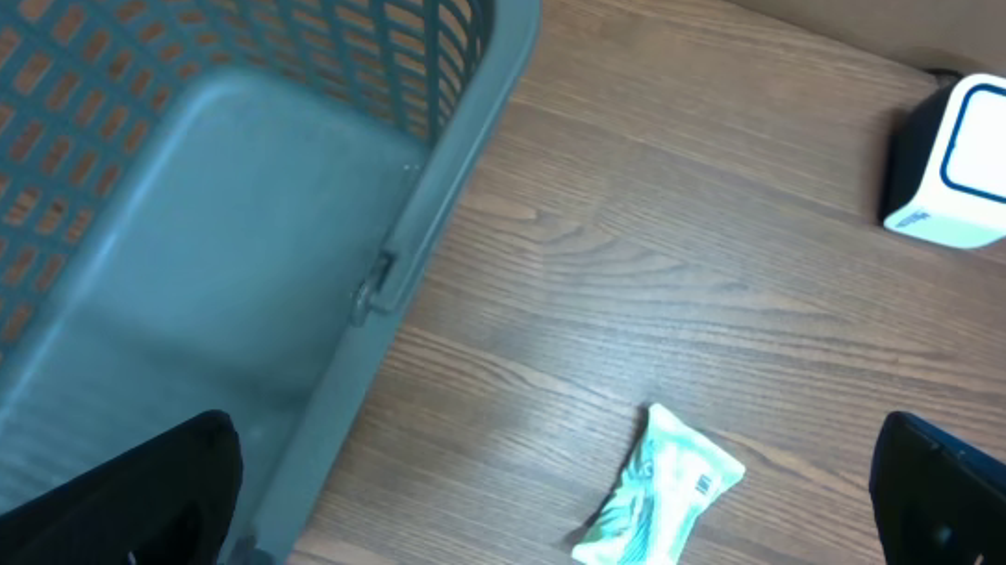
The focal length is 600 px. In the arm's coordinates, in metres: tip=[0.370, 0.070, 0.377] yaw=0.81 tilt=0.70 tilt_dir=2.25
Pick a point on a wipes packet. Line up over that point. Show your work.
Wipes packet: at (680, 471)
Going straight down, the gripper lands at: (486, 394)
Offset right in the image ≈ 0.142 m
Offset up in the image ≈ -0.053 m
Image right, in the arm's axes = (cos(yaw), sin(yaw)) = (cos(0.81), sin(0.81)) = (0.689, 0.724)
Image up, in the arm's axes = (-sin(yaw), cos(yaw)) = (-0.724, 0.689)
Move = offset right × image right + offset up × image up = 0.142 × (0.689, 0.724) + (-0.053) × (-0.724, 0.689) = (0.136, 0.066) m
Target = tip + move = (0.370, 0.070) + (0.136, 0.066) = (0.506, 0.136) m
Length of the move = √(0.136² + 0.066²) = 0.151 m
Lined up before moving (within 0.02 m)? 0.151 ≥ 0.02, so no
